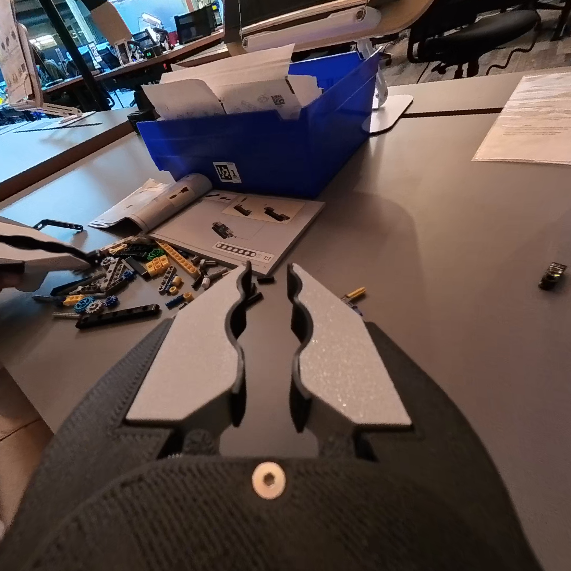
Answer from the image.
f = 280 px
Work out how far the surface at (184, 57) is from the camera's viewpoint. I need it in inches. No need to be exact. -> Around 89 in.
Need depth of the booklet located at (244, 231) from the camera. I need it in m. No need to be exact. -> The depth is 0.32 m.
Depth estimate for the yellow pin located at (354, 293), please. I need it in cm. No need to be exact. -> Maybe 22 cm.
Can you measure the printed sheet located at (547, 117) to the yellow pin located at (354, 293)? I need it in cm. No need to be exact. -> Close to 37 cm.
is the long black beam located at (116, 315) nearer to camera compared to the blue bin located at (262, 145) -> Yep
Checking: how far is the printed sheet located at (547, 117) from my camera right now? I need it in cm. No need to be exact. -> It's 36 cm away.
